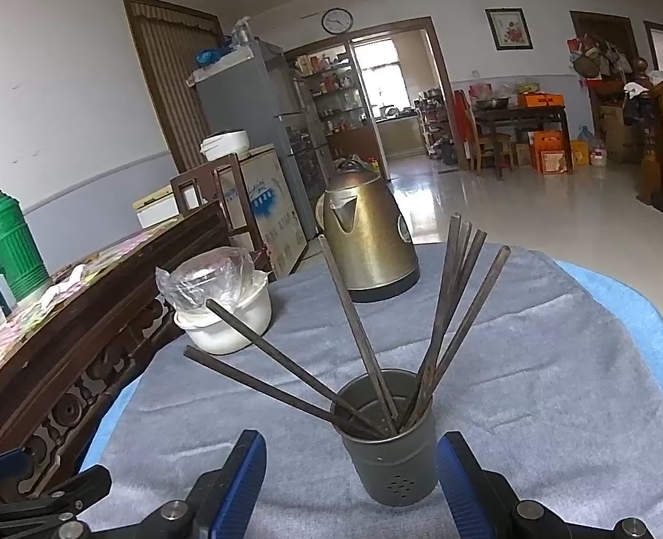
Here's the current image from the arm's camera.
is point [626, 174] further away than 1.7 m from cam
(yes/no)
yes
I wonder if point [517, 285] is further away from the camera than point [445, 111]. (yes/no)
no
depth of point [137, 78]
approximately 2.15 m
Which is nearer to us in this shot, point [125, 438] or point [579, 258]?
point [125, 438]
